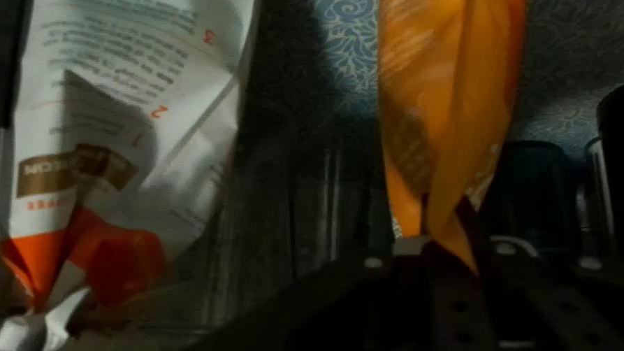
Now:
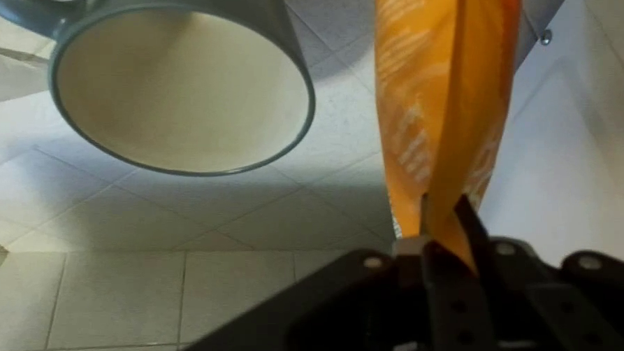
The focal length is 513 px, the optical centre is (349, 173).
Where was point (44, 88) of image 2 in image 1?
out of view
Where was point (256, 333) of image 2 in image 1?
on the gripper
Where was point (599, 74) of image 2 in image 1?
out of view
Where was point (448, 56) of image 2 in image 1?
moved
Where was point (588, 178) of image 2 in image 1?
out of view
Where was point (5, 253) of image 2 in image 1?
out of view
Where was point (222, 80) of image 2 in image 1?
out of view
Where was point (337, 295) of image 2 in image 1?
on the gripper
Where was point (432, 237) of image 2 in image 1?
on the gripper
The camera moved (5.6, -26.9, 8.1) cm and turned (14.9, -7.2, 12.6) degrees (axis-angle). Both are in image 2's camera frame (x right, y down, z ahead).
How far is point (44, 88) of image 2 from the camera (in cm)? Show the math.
Match in image 1: out of view, so can't triangulate
Estimated depth ~ 29.2 cm
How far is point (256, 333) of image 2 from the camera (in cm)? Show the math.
Match in image 1: it moves with the camera, so can't triangulate
Estimated depth ~ 9.5 cm
